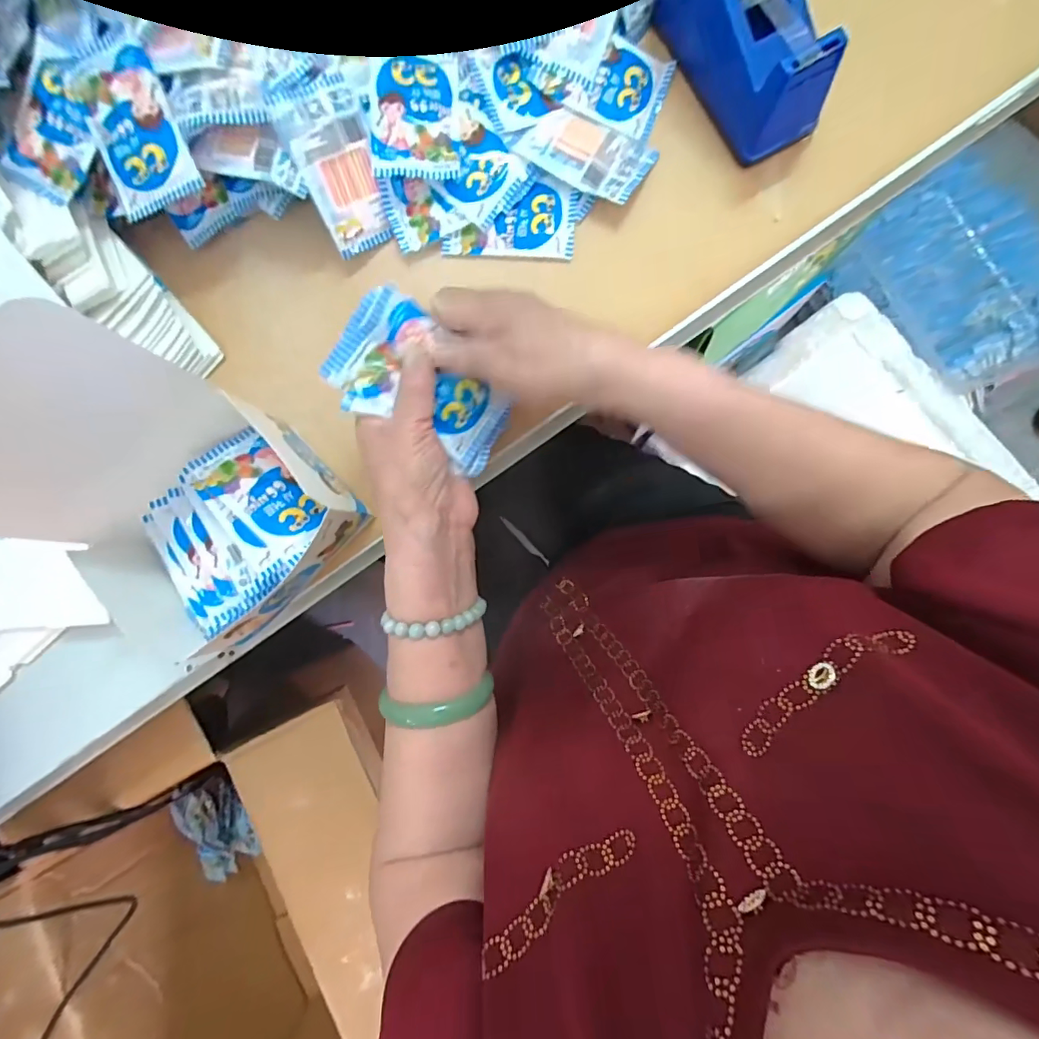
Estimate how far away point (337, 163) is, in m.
0.353
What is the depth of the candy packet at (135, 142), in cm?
33.9
